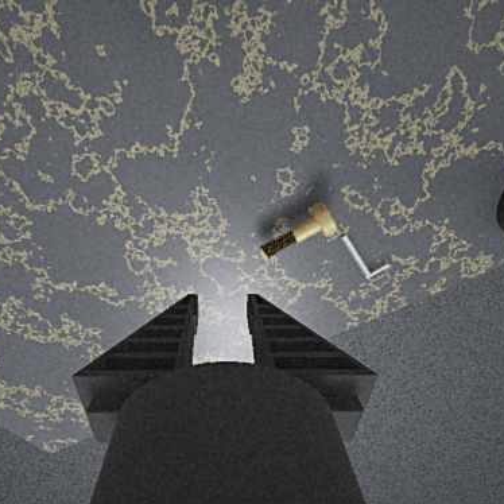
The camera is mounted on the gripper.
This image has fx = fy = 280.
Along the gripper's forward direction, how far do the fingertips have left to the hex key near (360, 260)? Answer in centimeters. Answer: Approx. 12.6cm.
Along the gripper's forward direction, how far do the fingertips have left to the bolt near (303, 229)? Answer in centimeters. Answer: Approx. 10.7cm.
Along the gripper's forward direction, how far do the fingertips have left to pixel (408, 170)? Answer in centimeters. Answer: Approx. 13.1cm.
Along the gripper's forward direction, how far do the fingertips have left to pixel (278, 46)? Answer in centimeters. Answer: Approx. 12.6cm.
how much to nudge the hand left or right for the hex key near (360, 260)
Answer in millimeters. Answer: I'd say 141mm to the right.
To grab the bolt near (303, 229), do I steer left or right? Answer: Confirmed: right.
